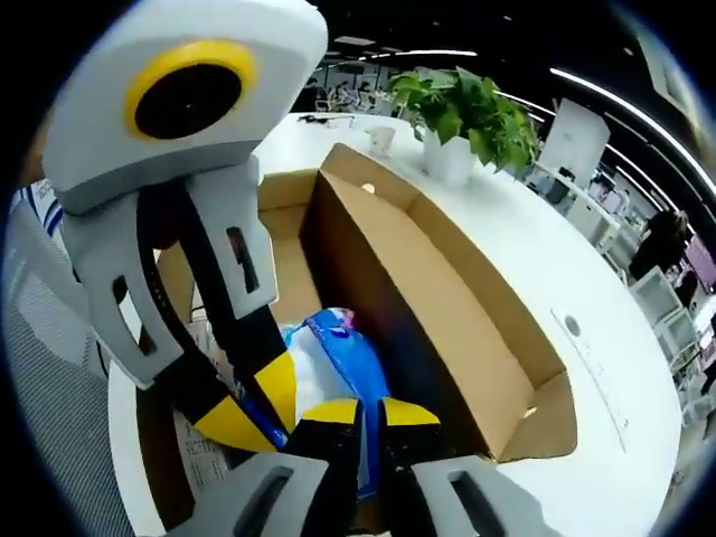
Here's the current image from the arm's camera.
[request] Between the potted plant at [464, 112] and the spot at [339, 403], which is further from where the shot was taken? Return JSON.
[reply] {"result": "potted plant at [464, 112]"}
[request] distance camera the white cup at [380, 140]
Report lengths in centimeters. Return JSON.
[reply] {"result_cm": 55.2}
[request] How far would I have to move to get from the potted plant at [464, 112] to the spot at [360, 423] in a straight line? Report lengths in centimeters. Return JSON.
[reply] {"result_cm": 52.9}
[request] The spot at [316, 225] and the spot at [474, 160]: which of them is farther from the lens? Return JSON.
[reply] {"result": "spot at [474, 160]"}
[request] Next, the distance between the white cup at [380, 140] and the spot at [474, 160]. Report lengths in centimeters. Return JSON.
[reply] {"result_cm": 25.4}
